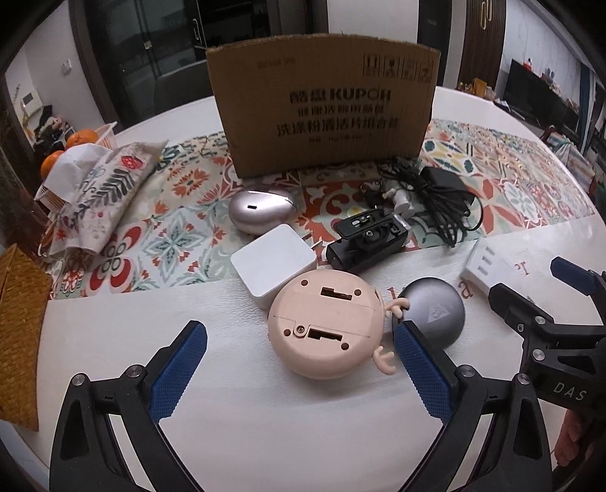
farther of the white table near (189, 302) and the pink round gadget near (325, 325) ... The white table
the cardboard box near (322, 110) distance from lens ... 188 mm
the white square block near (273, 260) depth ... 163 mm
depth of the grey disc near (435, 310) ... 129 mm
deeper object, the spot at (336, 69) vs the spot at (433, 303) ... The spot at (336, 69)
